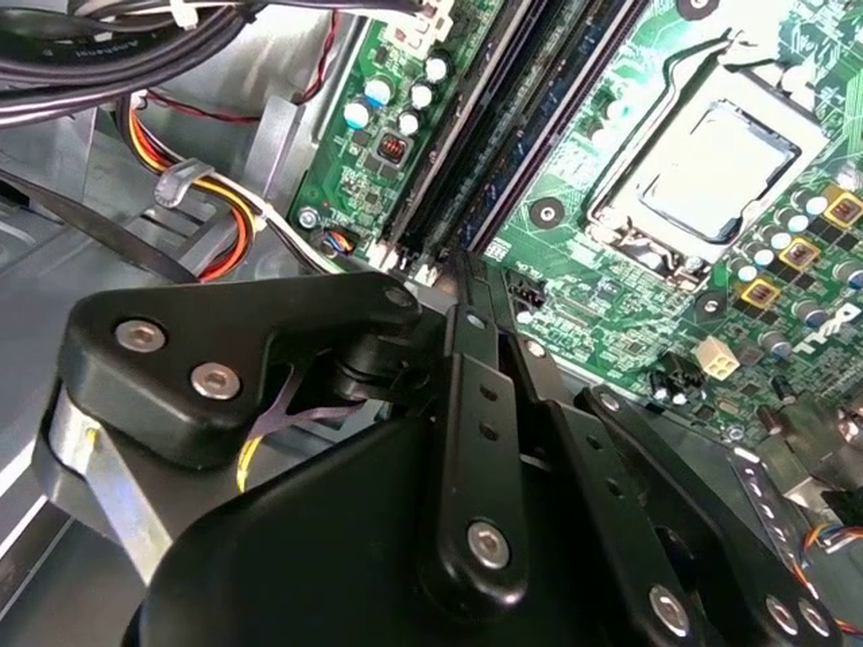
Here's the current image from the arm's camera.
Q1. narrower than 10 cm, the square metal processor socket?
A1. yes

Q2. Compare the square metal processor socket with the green board at <612, 317>: which one is closer to the camera?
A2. the square metal processor socket

Q3. If you stretched a string from the square metal processor socket at <723, 144> straight to the green board at <612, 317>, how long would it be?
A3. roughly 7.2 cm

